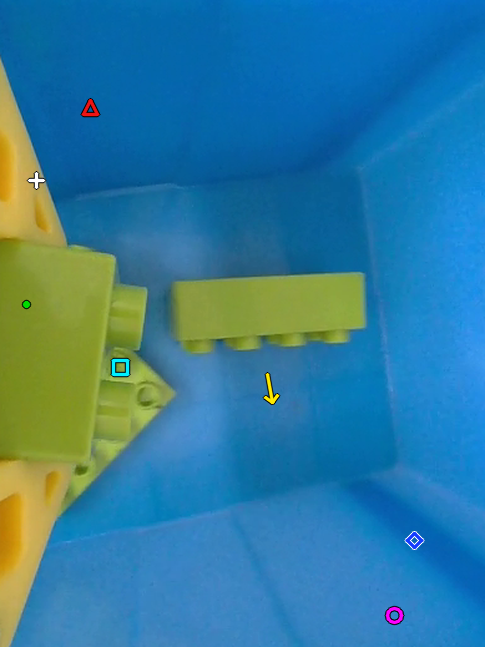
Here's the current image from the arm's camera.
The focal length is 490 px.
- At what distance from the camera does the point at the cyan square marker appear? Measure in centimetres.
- I'd say 16.3 cm.
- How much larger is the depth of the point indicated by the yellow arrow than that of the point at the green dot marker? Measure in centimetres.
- Around 12.2 cm, I think.
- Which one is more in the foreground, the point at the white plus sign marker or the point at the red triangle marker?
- That would be the point at the white plus sign marker.
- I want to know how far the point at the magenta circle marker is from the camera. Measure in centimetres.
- Estimated at 11.5 cm.
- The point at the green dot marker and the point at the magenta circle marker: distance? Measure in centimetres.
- Straight line: 11.0 cm.
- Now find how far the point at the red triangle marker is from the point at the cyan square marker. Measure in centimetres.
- That's roughly 8.3 cm.
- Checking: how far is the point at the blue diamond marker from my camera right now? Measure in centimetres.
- Estimated at 14.5 cm.
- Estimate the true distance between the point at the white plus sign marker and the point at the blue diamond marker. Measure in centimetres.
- Estimated: 14.0 cm.
